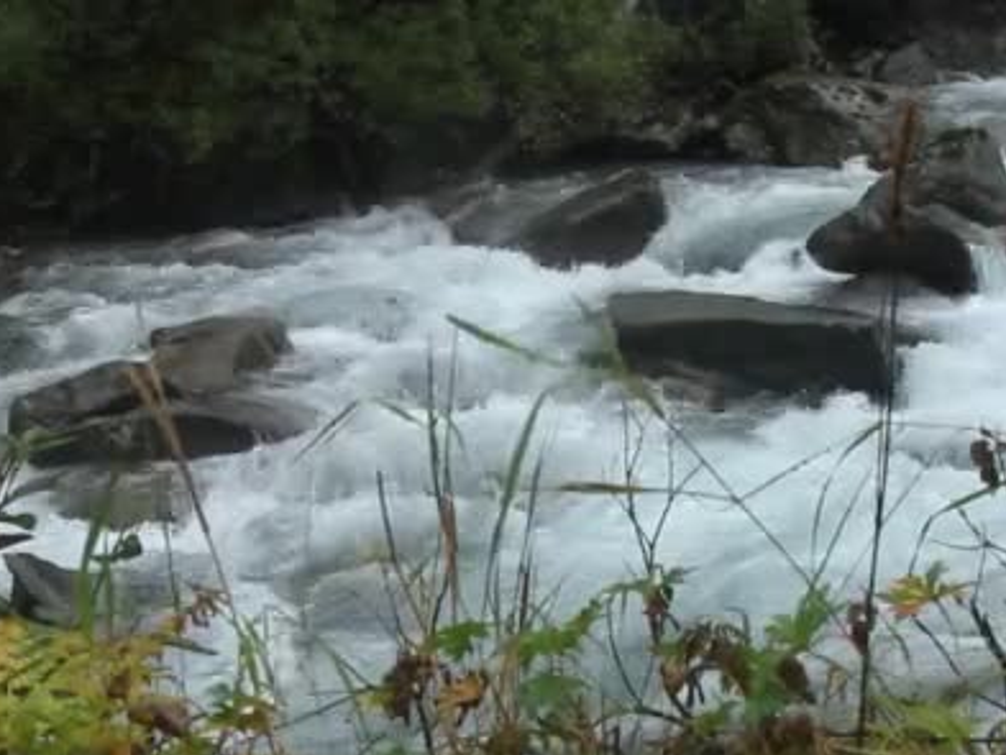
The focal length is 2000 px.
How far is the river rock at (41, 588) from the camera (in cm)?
543.4
